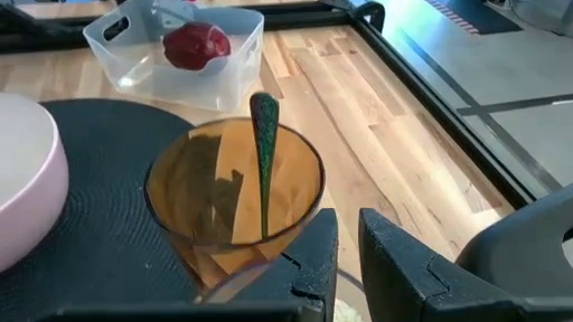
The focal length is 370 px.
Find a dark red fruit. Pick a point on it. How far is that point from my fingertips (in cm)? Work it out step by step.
Where the fingertips would meet: at (355, 228), depth ≈ 10.9 cm
Dark red fruit: at (196, 45), depth ≈ 47.5 cm
Ahead = object depth - fingertip depth = 47.5 - 10.9 = 36.6 cm
Right of the fingertips ≈ -17.1 cm
Down from the fingertips ≈ -17.6 cm
Straight-line distance = √(ahead² + right² + down²) = √(36.6² + (-17.1)² + (-17.6)²) = 44.1 cm
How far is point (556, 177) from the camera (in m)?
1.686
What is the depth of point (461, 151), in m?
0.453
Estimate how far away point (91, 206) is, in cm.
35.4
